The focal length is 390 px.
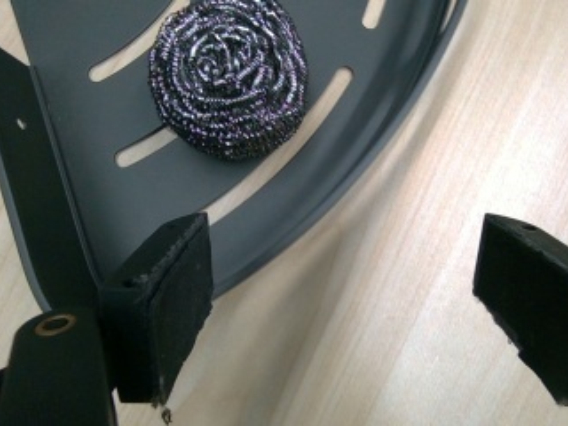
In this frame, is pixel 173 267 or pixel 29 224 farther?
pixel 29 224

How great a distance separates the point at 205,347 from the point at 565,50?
20.7 cm

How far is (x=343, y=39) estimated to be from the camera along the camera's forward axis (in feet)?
0.561

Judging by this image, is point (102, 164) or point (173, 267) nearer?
point (173, 267)

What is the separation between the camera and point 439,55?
0.540 ft

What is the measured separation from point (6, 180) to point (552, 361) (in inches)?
6.40

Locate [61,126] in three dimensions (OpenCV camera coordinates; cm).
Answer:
(-9.7, -3.8, 17.4)

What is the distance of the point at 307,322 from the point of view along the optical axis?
162mm

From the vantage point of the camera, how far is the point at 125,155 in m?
0.172

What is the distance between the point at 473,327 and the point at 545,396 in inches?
1.65

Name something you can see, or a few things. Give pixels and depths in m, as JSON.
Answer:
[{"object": "tray", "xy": [307, 190], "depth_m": 0.165}, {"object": "scourer", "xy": [228, 75], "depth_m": 0.130}]

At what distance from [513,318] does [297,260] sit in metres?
0.094

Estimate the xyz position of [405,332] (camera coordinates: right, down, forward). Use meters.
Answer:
(0.051, 0.051, 0.159)

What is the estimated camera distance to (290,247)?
6.48 inches

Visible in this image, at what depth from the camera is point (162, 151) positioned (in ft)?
0.561

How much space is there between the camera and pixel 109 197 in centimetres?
17.0

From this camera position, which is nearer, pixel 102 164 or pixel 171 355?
pixel 171 355

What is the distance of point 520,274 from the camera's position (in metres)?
0.079
